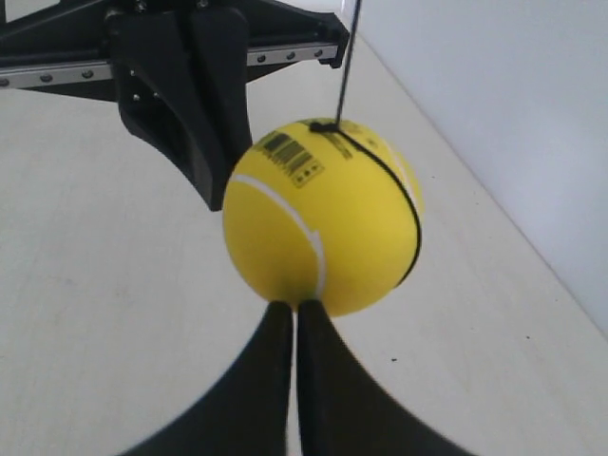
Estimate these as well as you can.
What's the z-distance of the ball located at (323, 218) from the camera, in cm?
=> approx. 11.2 cm
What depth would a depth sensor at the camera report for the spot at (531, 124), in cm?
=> approx. 35.1 cm
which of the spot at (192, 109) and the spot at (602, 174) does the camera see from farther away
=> the spot at (602, 174)
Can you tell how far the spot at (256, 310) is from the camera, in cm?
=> approx. 28.1 cm
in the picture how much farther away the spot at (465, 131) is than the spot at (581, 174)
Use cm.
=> approx. 13.0 cm
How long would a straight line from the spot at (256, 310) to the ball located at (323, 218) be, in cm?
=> approx. 18.1 cm
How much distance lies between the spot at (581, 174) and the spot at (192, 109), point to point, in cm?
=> approx. 26.6 cm
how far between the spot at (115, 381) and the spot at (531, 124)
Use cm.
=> approx. 32.3 cm
